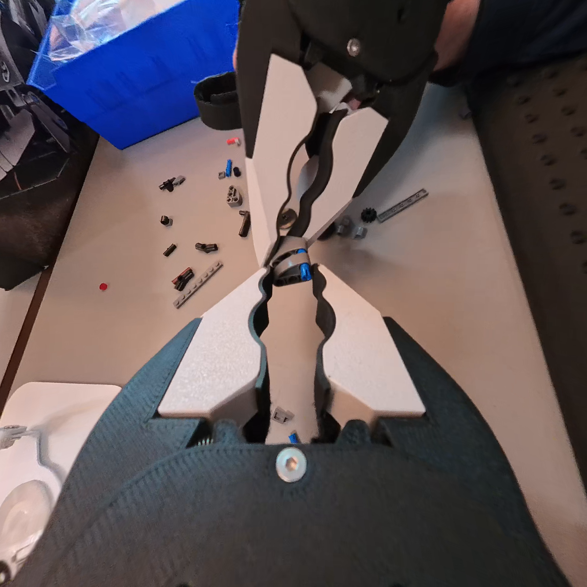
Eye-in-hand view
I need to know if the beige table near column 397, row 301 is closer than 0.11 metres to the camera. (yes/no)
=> No
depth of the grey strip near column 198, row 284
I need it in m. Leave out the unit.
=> 0.25
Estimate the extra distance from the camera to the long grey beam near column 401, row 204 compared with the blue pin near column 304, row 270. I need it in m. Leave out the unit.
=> 0.09
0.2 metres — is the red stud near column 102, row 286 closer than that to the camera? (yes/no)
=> No
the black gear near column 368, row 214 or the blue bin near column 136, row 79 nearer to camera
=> black gear
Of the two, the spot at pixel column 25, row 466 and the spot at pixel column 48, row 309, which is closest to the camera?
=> spot at pixel column 25, row 466
